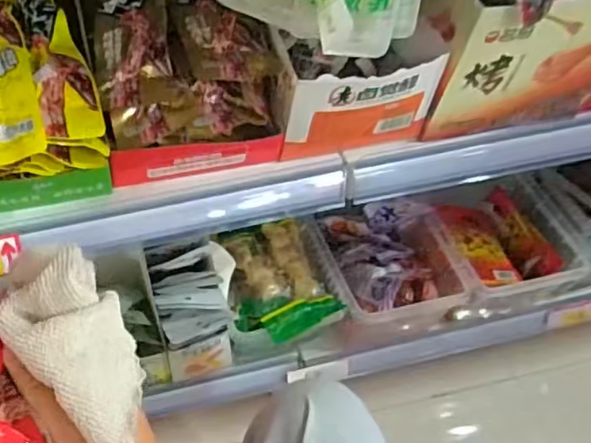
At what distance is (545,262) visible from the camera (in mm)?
951

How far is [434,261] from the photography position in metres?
0.953

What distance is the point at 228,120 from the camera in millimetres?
543

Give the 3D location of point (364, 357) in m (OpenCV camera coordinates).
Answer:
(0.092, 0.196, 0.890)

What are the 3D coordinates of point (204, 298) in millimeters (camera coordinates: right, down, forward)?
(-106, 89, 687)

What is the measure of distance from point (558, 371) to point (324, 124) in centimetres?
73.1

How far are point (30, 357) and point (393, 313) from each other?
2.052ft

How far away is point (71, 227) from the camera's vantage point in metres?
0.533

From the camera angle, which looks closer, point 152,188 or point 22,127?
point 22,127

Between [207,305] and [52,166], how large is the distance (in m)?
0.264

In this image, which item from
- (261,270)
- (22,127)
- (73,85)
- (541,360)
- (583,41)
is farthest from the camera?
(541,360)

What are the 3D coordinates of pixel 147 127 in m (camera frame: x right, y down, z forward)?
(-0.131, -0.083, 0.523)

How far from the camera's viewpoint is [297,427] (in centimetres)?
51.7

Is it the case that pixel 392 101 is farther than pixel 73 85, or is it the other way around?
pixel 392 101

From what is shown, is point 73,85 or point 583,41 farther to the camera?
point 583,41

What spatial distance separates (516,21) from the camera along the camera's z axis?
0.560m

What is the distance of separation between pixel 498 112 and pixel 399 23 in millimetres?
225

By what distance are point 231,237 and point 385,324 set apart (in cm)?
23.1

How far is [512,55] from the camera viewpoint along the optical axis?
0.596 meters

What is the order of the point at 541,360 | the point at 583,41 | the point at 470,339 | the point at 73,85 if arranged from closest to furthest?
the point at 73,85 < the point at 583,41 < the point at 470,339 < the point at 541,360

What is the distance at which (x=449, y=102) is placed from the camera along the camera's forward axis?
62.2 cm

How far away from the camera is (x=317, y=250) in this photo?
0.837 metres

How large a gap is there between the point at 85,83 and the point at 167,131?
0.081 meters
